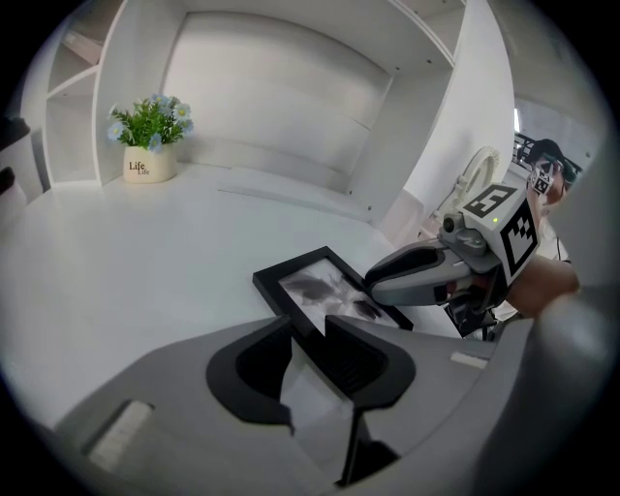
Identify the one closer to the camera: the spot at x=335, y=280 or the spot at x=373, y=159. the spot at x=335, y=280
Identify the one closer to the camera: the spot at x=306, y=176 or the spot at x=298, y=267. the spot at x=298, y=267
Identify the one closer to the camera: the spot at x=324, y=184 or the spot at x=348, y=282. the spot at x=348, y=282
For this image, determine the depth of the spot at x=300, y=304. A rough figure will do. about 0.14 meters
